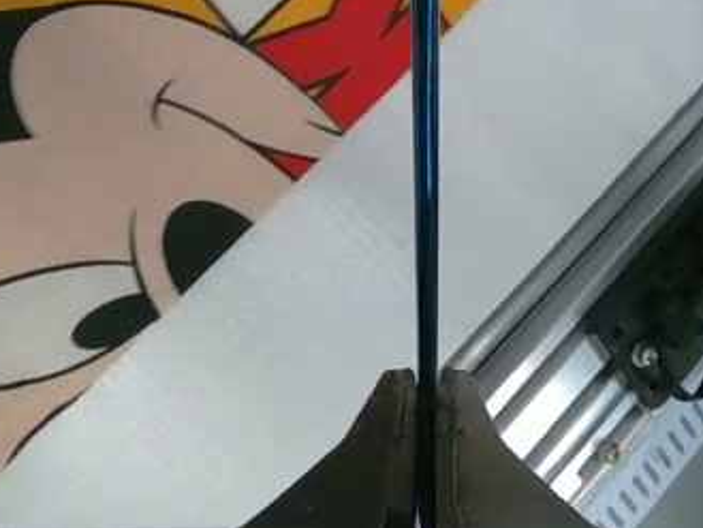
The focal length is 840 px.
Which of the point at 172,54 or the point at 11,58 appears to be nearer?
the point at 11,58

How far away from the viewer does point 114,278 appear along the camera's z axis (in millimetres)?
307

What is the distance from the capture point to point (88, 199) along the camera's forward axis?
0.984ft

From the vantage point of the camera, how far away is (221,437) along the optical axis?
33.4 centimetres

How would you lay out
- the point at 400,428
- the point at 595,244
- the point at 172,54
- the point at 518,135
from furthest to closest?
1. the point at 595,244
2. the point at 518,135
3. the point at 172,54
4. the point at 400,428

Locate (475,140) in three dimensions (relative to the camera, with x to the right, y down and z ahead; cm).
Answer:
(5.5, -5.4, 36.4)

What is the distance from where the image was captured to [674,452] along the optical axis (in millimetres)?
441

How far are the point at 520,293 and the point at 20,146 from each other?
220mm

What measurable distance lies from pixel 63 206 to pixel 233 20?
3.58 inches

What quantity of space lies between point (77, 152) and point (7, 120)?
24 mm

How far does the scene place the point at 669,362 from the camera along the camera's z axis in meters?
0.410

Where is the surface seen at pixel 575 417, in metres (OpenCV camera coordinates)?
(0.113, 0.077, 0.409)

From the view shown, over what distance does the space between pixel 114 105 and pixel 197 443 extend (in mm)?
131

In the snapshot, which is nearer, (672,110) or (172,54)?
(172,54)

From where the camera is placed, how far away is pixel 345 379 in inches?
13.91

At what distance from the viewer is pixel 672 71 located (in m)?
0.407

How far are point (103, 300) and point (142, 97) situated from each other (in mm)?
74

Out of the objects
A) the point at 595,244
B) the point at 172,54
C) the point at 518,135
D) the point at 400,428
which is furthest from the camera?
the point at 595,244

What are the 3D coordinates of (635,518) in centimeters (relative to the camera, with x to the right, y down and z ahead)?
(15.3, 13.7, 43.4)

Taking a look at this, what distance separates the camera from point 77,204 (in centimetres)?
29.9

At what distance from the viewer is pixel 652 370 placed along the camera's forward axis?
1.348 feet

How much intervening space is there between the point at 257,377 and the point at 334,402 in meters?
0.037

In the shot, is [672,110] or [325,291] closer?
[325,291]
